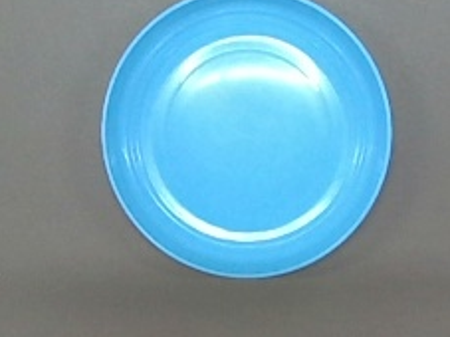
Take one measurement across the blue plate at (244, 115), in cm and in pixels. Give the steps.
Actual size ≈ 19.7 cm
Edge pixels: (102, 131), (391, 131)
Size in pixels = 391 - 102 = 289 px
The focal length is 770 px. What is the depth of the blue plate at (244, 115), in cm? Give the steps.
Distance from the camera = focal length · actual size / size in pixels = 770 · 19.7 / 289 = 52.5 cm
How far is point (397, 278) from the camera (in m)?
0.563
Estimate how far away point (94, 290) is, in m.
0.565
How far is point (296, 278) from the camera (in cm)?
56.3
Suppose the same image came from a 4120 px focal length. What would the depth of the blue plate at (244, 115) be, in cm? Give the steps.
Distance from the camera = focal length · actual size / size in pixels = 4120 · 19.7 / 289 = 280.8 cm
